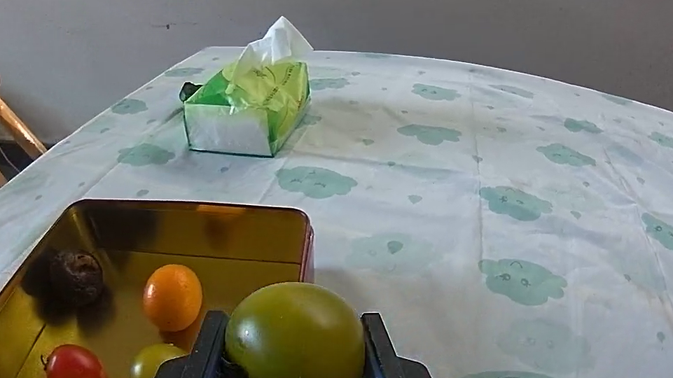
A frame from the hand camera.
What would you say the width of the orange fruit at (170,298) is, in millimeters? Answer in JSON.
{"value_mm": 35}
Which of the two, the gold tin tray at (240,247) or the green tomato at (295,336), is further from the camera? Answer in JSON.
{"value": "gold tin tray"}
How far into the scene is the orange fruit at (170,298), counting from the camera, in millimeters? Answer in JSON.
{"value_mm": 238}
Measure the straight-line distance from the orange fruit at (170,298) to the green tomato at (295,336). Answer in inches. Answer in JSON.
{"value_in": 6.3}
